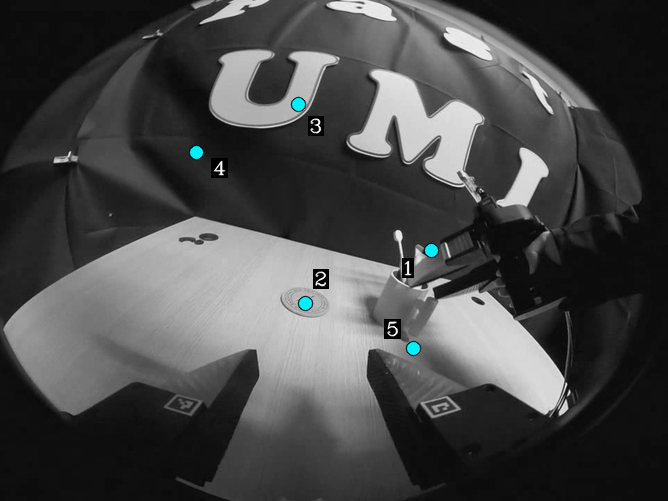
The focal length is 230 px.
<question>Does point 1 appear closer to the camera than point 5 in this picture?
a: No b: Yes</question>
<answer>a</answer>
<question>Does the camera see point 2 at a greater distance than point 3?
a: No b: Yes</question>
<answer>a</answer>
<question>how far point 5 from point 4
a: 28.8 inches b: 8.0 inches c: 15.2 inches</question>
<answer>a</answer>
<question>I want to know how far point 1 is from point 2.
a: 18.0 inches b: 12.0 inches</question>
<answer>a</answer>
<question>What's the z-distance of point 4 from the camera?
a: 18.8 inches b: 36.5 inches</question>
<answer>a</answer>
